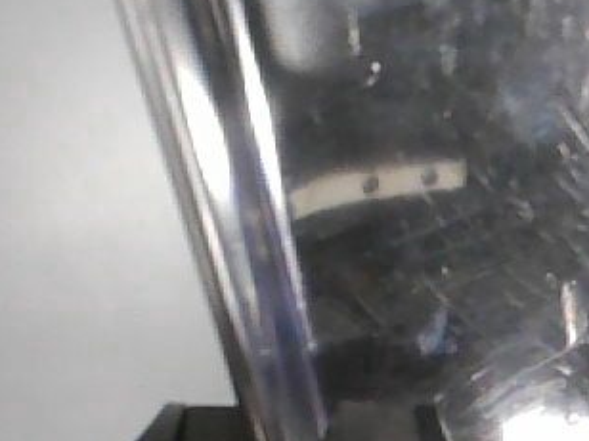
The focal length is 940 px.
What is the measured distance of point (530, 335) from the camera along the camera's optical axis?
0.543 ft

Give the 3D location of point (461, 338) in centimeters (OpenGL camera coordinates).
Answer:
(2.9, -2.1, -16.4)

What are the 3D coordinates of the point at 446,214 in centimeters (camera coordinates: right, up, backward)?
(2.6, 0.1, -16.2)

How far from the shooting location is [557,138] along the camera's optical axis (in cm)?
16.2

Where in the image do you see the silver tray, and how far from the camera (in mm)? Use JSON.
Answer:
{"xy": [551, 237], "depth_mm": 164}

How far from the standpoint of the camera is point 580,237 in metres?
0.164

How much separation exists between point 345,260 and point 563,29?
0.052 metres

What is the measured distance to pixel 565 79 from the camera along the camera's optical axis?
160 mm

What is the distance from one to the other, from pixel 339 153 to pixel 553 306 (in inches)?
1.83

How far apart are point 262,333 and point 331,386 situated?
0.018m

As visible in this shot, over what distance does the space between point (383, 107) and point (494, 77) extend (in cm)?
1.9

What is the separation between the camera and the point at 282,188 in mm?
155

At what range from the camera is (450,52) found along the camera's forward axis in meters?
0.158

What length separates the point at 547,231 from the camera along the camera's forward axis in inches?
6.45

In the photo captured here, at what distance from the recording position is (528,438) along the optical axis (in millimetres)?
168
